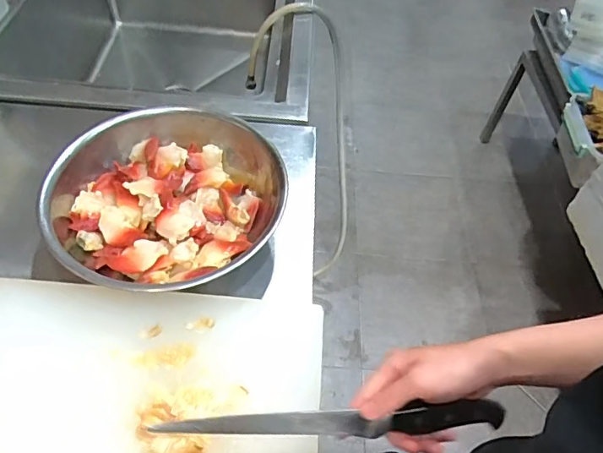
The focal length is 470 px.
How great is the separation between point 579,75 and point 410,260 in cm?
76.9

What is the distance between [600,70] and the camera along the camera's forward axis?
1.406m

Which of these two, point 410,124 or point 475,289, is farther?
point 410,124

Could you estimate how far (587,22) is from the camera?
1.450m

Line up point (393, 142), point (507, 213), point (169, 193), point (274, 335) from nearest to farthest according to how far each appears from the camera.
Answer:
1. point (274, 335)
2. point (169, 193)
3. point (507, 213)
4. point (393, 142)

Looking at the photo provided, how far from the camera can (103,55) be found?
1.403m

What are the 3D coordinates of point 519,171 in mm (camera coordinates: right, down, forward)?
(899, -228, 1936)

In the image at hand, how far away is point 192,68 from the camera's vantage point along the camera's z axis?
134.7 cm

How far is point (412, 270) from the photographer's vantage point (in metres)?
1.600

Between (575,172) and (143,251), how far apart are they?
123.5 centimetres

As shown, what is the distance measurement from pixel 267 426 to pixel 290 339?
0.111 meters

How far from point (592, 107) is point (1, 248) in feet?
4.698

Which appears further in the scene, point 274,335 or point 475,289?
point 475,289

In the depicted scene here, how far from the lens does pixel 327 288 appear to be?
1548 millimetres

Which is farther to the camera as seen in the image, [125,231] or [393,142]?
[393,142]

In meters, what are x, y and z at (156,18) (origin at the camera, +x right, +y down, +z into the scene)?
(-0.421, -0.606, 1.368)

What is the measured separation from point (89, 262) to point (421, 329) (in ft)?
3.737

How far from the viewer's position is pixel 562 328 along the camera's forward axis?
410mm

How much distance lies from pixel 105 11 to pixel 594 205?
1.379m

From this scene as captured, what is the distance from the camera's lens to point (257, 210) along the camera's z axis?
619mm

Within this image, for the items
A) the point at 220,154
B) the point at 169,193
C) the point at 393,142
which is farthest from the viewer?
the point at 393,142

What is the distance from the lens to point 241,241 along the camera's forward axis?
0.581 meters

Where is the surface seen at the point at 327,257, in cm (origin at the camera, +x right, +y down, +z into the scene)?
(8.9, 10.7, 163.1)
